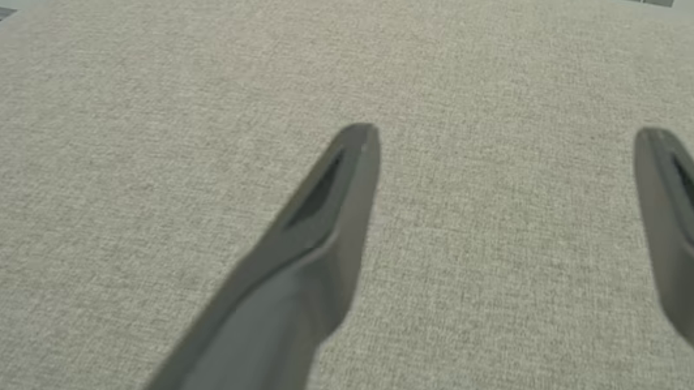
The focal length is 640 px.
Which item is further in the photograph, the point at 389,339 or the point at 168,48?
the point at 168,48

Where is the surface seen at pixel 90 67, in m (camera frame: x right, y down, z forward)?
(-0.129, -0.068, 0.355)

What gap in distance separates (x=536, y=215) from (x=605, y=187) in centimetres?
3.8

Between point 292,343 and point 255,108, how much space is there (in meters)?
0.25

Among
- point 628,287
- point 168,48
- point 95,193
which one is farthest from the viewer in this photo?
point 168,48

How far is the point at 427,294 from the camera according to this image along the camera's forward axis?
234mm

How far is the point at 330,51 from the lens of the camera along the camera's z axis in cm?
35.7

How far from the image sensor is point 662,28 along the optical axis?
39.3cm

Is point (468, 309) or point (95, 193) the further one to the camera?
point (95, 193)

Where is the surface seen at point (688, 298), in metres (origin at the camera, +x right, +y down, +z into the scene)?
(0.043, 0.013, 0.075)

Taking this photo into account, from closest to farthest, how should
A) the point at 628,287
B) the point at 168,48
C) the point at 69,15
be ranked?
the point at 628,287, the point at 168,48, the point at 69,15

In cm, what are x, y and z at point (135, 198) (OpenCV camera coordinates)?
(-8.2, 0.0, 27.7)

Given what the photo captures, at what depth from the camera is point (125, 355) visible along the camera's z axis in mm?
227

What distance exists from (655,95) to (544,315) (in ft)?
0.55

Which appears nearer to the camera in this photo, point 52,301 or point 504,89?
point 52,301

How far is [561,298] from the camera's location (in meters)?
0.23

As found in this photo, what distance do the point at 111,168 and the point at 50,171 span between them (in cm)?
2.4

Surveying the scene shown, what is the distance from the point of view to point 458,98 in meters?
0.32

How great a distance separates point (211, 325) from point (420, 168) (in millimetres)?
212

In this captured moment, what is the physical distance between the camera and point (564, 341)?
0.22 metres

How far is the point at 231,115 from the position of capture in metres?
0.32

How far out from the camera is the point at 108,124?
12.35 inches

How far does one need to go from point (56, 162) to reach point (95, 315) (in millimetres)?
87
